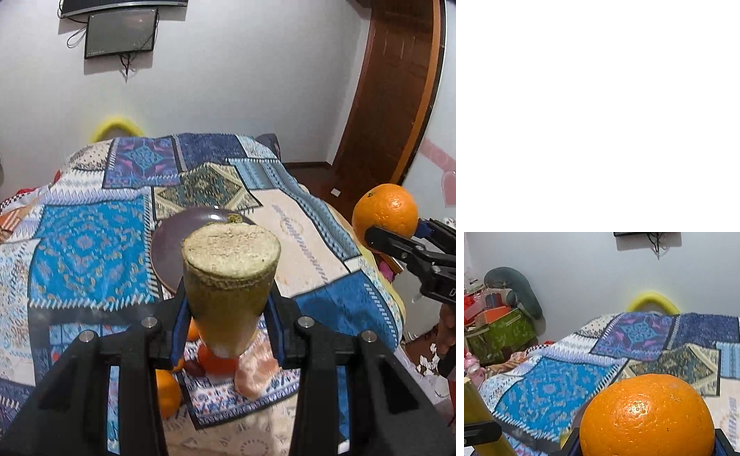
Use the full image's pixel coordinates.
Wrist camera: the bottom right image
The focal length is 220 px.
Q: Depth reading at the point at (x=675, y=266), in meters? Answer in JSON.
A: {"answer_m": 1.27}
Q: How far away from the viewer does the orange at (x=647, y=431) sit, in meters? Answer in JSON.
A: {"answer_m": 0.08}
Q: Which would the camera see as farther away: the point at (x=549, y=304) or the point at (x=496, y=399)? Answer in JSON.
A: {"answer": "point at (x=549, y=304)"}
